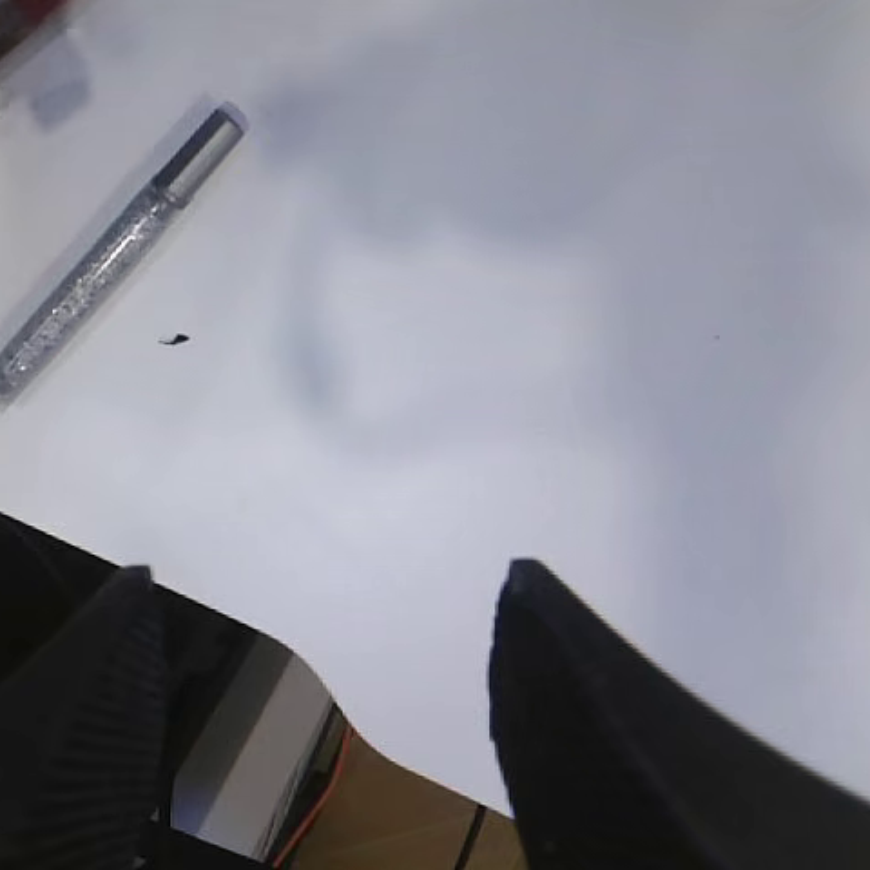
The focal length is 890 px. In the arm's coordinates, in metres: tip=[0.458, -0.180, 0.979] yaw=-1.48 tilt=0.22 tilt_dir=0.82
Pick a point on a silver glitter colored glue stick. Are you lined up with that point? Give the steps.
Silver glitter colored glue stick: pixel (133, 234)
Going straight down, the gripper lands at: (396, 335)
Error right in the picture ≈ -0.087 m
Error up in the picture ≈ 0.034 m
Picture right, in the arm's axes = (cos(yaw), sin(yaw)) = (cos(-1.48), sin(-1.48)) = (0.091, -0.996)
Picture up, in the arm's axes = (-sin(yaw), cos(yaw)) = (0.996, 0.091)
Move = error right · picture right + error up · picture up = -0.087 · (0.091, -0.996) + 0.034 · (0.996, 0.091) = (0.026, 0.090) m
New position = tip + move = (0.458, -0.180) + (0.026, 0.090) = (0.484, -0.090) m
Distance to move = √(0.026² + 0.090²) = 0.094 m
Lined up (within 0.02 m)? 0.094 ≥ 0.02, so no
